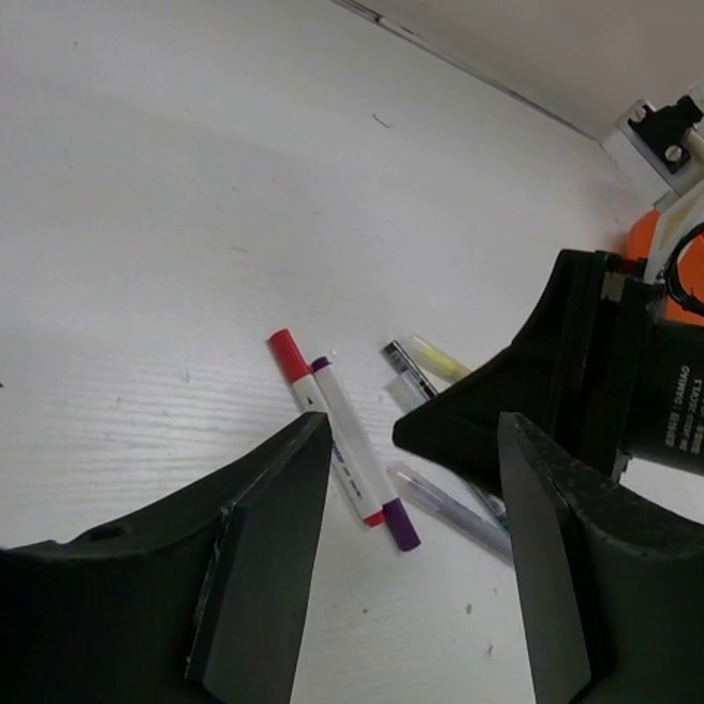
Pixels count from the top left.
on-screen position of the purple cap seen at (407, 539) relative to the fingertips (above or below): below
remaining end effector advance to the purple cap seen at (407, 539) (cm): 4.4
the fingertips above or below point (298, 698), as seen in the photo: above
